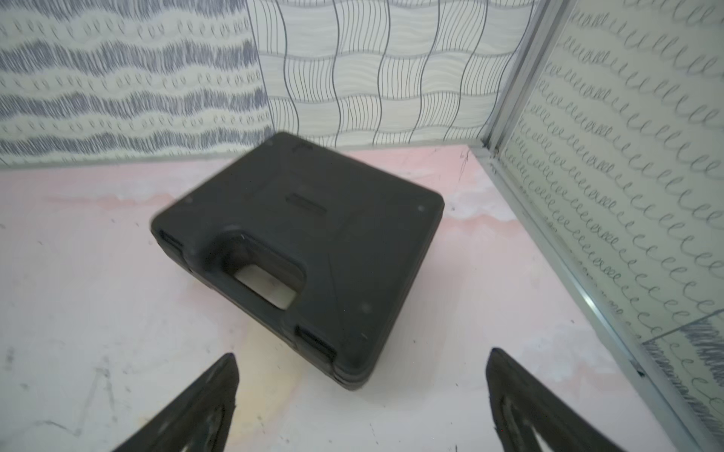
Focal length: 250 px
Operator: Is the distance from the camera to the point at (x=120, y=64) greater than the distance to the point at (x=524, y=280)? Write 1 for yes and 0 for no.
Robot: 1
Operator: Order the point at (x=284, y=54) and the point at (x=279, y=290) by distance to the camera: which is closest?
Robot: The point at (x=279, y=290) is closest.
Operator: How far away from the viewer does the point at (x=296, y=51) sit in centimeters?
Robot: Close to 34.2 centimetres.
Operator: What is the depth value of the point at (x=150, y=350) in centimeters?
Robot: 22.0 centimetres or so.
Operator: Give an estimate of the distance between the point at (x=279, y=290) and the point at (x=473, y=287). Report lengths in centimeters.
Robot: approx 20.2 centimetres
